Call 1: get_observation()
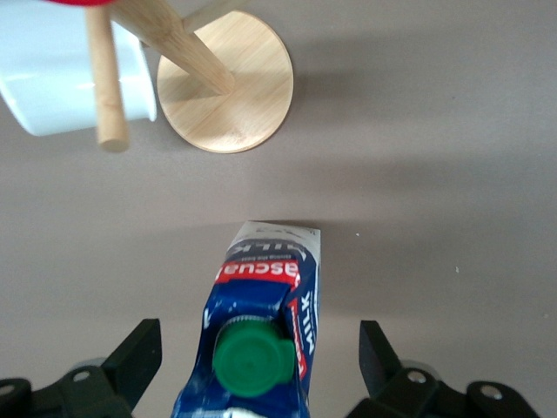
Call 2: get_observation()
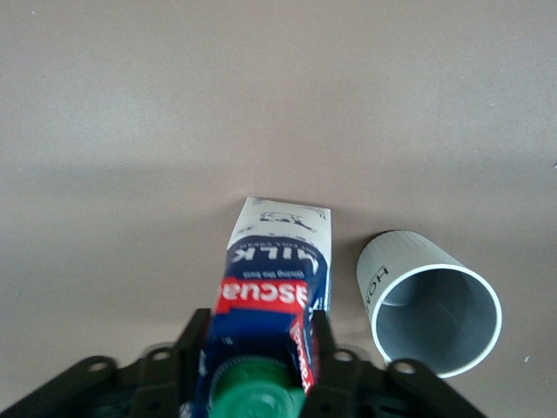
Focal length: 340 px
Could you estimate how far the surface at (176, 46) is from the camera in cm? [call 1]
17.7
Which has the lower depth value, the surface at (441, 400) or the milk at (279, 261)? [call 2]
surface at (441, 400)
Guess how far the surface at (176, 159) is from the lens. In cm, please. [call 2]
30.7
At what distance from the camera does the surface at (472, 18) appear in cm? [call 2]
26.4
